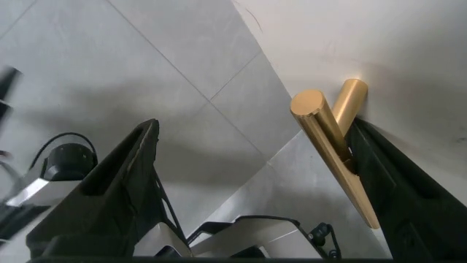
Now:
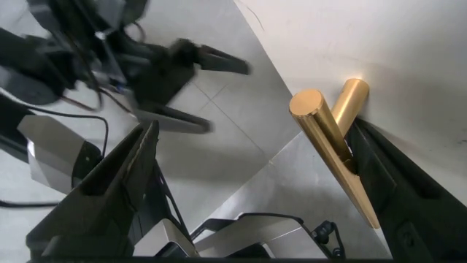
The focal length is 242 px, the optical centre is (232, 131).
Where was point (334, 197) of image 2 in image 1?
[332, 199]
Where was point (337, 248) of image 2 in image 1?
[333, 250]
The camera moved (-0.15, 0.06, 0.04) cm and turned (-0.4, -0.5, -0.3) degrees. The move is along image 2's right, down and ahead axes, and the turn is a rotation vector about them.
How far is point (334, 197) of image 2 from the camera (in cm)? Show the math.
Match in image 1: (332, 199)
Lens distortion: small
Without the rotation = (332, 199) rotated by (0.4, 0.5, 0.3) degrees = (334, 198)
Parallax in y = 198 - 197 = 1 px, too small to triangulate
Depth by eye ~ 74.2 cm
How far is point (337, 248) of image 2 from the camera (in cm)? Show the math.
Match in image 1: (333, 250)
Lens distortion: small
Without the rotation = (333, 250) rotated by (0.4, 0.5, 0.3) degrees = (335, 249)
Parallax in x = 335 - 337 = -2 px, too small to triangulate
Depth by eye ~ 66.7 cm
